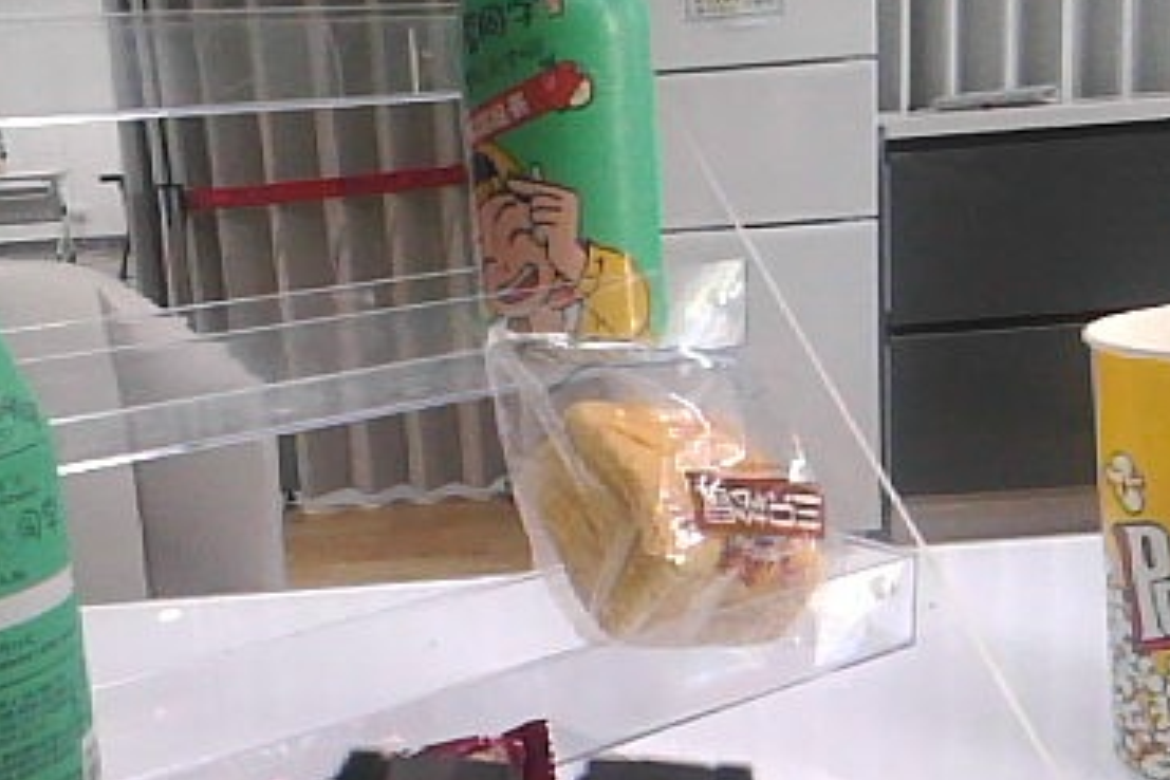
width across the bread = 90 millimetres
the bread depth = 451 millimetres
